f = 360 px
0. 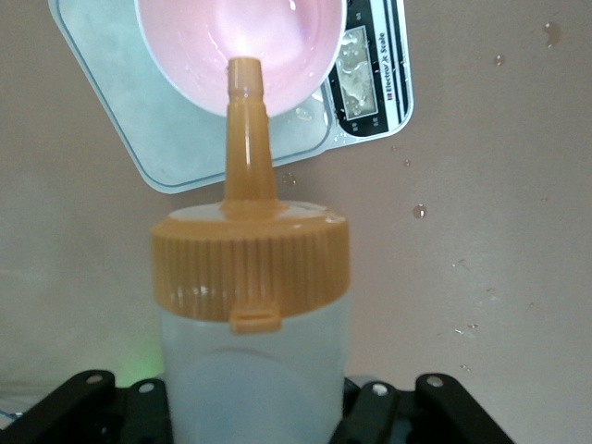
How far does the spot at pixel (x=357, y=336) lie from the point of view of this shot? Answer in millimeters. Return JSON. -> {"estimate_mm": 386}
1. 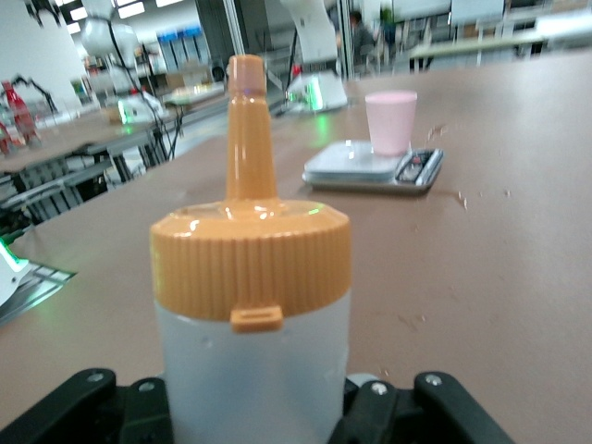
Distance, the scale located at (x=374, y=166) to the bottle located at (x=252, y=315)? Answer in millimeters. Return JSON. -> {"estimate_mm": 484}
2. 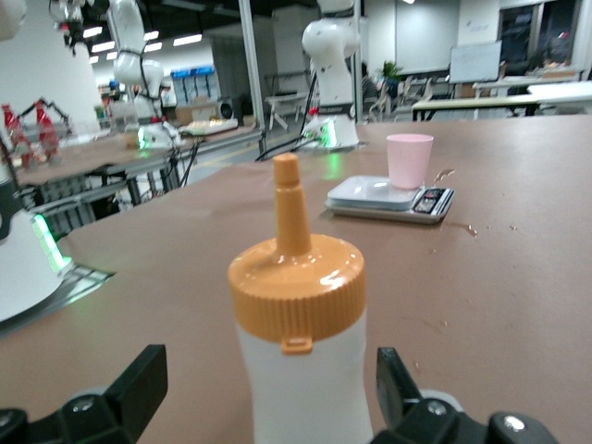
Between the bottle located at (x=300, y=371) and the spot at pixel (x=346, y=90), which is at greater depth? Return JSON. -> {"estimate": "spot at pixel (x=346, y=90)"}
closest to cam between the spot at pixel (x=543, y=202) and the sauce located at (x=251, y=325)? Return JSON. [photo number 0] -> {"estimate": "sauce located at (x=251, y=325)"}
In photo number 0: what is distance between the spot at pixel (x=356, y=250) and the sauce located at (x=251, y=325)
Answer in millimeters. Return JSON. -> {"estimate_mm": 262}
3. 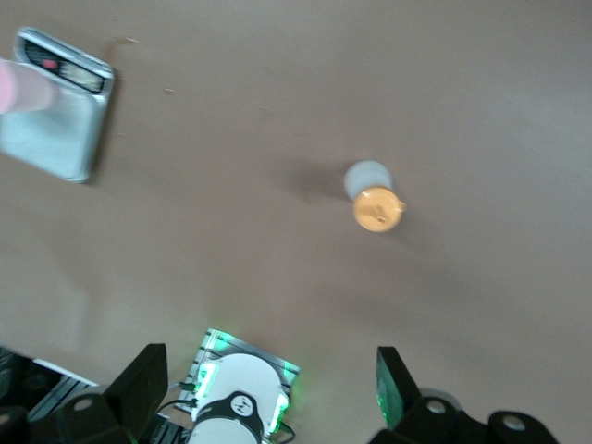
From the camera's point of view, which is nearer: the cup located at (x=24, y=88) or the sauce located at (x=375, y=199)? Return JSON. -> {"estimate": "sauce"}
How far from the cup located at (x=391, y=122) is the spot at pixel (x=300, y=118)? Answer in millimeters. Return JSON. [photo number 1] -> {"estimate_mm": 606}
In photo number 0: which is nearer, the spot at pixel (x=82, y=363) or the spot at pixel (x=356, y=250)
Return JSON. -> {"estimate": "spot at pixel (x=356, y=250)"}
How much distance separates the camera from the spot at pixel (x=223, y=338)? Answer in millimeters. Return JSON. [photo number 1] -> {"estimate_mm": 70}
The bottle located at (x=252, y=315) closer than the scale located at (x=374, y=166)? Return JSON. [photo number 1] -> {"estimate": true}
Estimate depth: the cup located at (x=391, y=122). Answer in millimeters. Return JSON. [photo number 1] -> {"estimate_mm": 523}
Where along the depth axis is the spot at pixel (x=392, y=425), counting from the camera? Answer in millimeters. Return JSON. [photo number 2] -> {"estimate_mm": 121}
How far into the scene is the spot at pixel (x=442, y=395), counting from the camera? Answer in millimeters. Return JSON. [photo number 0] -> {"estimate_mm": 98}
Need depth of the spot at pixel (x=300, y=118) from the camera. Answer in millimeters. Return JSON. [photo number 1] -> {"estimate_mm": 1090}
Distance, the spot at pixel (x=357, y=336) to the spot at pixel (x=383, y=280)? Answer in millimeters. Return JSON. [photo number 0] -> {"estimate_mm": 82}
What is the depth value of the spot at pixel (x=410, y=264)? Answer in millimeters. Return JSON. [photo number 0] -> {"estimate_mm": 332}
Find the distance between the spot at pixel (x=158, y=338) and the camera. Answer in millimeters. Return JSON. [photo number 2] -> {"estimate_mm": 354}
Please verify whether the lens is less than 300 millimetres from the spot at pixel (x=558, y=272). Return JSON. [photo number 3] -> {"estimate": false}
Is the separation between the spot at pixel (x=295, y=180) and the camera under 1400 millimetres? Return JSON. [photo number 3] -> {"estimate": true}
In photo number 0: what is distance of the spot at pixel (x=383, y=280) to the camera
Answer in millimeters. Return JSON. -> {"estimate_mm": 343}
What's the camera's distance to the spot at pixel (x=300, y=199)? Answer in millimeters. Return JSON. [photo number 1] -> {"estimate_mm": 556}
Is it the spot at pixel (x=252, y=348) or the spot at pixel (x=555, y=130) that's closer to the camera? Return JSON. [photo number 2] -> {"estimate": "spot at pixel (x=252, y=348)"}
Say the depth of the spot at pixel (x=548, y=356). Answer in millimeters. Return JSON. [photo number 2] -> {"estimate_mm": 284}
